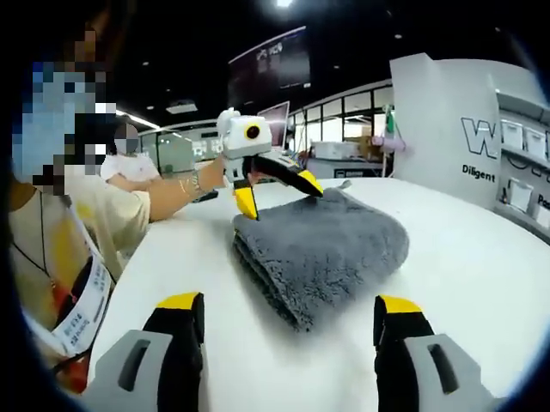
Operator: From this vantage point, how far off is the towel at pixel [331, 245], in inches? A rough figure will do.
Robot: 6 in
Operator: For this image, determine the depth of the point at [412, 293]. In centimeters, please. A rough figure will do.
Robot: 16 cm
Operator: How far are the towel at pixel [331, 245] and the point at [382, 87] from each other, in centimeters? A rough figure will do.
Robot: 419 cm
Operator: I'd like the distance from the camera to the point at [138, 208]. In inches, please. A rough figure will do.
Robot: 12 in
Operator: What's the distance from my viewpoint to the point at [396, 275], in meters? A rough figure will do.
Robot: 0.19 m
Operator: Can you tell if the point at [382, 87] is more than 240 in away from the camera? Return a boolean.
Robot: false
